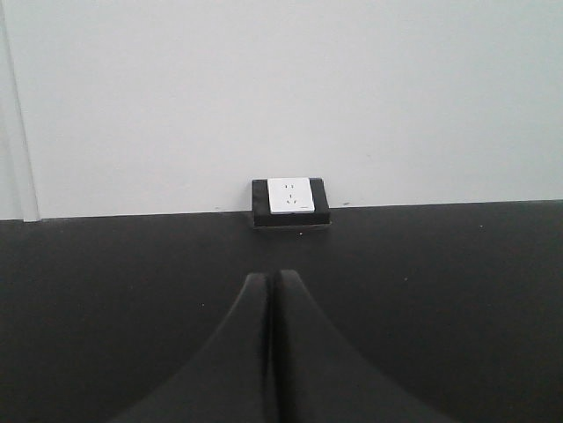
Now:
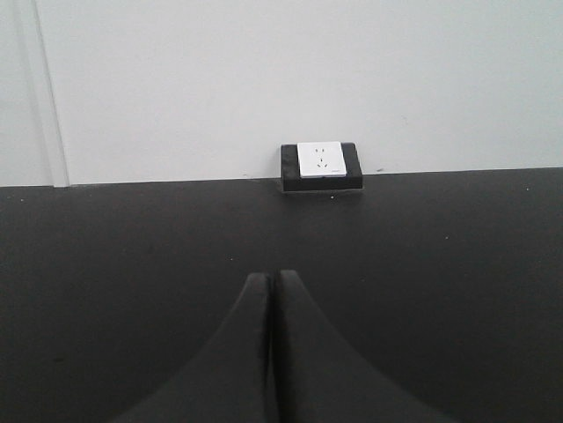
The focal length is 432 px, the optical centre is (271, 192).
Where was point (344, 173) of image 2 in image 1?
[312, 209]
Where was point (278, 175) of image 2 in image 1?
[249, 209]
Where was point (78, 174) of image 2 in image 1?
[49, 208]
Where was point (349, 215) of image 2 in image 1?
[317, 253]
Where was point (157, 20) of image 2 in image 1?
[130, 61]
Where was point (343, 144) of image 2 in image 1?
[311, 180]
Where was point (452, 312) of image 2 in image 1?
[409, 358]
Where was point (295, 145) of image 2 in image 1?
[265, 181]
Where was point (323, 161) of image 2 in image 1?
[292, 197]
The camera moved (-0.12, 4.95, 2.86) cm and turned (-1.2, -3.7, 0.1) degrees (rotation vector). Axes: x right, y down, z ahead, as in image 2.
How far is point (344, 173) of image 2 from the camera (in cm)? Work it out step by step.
Same point in image 1: (312, 209)
Lens distortion: small
Without the rotation = (312, 209) rotated by (1.2, 3.7, -0.1) degrees = (340, 200)
Disparity in y = 200 - 173 = 27 px
Pixels from centre = 200 - 192 = 8 px
Depth = (focal length * move down - pixels from centre * move ahead) / disparity = (432 * 4.95 - 8 * 2.86) / 27 = (2138.4 - 22.88) / 27 = 2115.52 / 27 = 78.4 cm
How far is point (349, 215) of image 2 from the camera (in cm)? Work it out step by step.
Same point in image 1: (317, 253)
Lens distortion: small
Without the rotation = (317, 253) rotated by (1.2, 3.7, -0.1) degrees = (345, 244)
Disparity in y = 244 - 215 = 29 px
Pixels from centre = 244 - 192 = 52 px
Depth = (focal length * move down - pixels from centre * move ahead) / disparity = (432 * 4.95 - 52 * 2.86) / 29 = (2138.4 - 148.72) / 29 = 1989.68 / 29 = 68.6 cm
